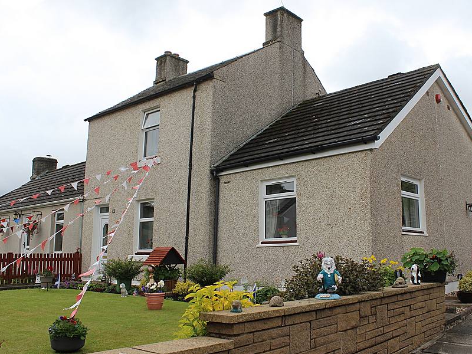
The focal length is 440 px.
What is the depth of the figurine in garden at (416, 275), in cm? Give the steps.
Edge pixels: (415, 264), (416, 284)
True size ~ 32.6 cm
Size in pixels = sqrt((416 - 415)**2 + (284 - 264)**2) = 20 px
Distance = focal length * true size / size in pixels = 440 * 32.6 / 20 = 717.2 cm
